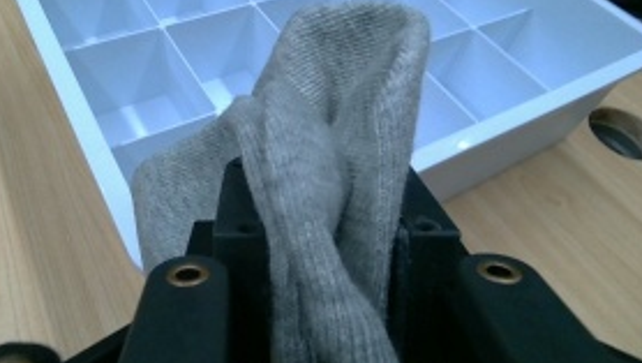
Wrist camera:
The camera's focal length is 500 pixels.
- Compare the cloth at [338, 169] with the point at [33, 179]: which one is closer to the camera?
- the cloth at [338, 169]
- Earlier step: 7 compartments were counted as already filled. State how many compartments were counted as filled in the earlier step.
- In the earlier step, 7 compartments were counted as filled.
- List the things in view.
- A knitted fabric item that looks like a sock, a divided tray, a wood-look table with a round hole, and black gripper jaws.
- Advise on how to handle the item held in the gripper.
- Keep a firm grip on the soft fabric and lift it clear of the dividers so it doesn't snag.
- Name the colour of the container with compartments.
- White with a bluish tint
